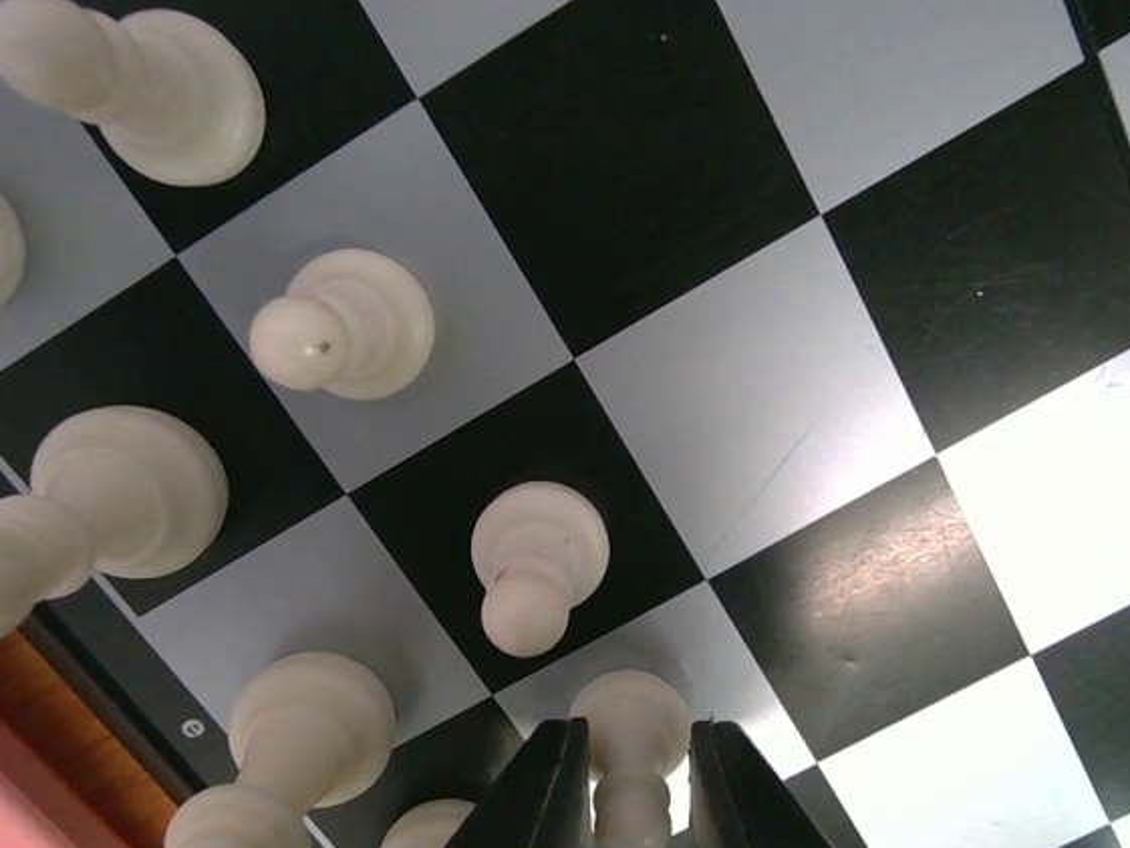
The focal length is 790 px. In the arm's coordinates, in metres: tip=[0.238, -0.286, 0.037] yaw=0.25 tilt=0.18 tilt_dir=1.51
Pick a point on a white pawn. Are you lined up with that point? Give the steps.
White pawn: at (351, 329)
Going straight down, the gripper lands at: (642, 769)
Gap right in the image ≈ -0.027 m
Gap up in the image ≈ 0.053 m
Image right, in the arm's axes = (cos(yaw), sin(yaw)) = (cos(0.25), sin(0.25)) = (0.969, 0.247)
Image up, in the arm's axes = (-sin(yaw), cos(yaw)) = (-0.247, 0.969)
Move = gap right · image right + gap up · image up = -0.027 · (0.969, 0.247) + 0.053 · (-0.247, 0.969) = (-0.039, 0.045) m
Target = tip + move = (0.238, -0.286) + (-0.039, 0.045) = (0.199, -0.241) m
Length of the move = √((-0.039)² + 0.045²) = 0.060 m
Lined up (within 0.02 m)? 0.060 ≥ 0.02, so no
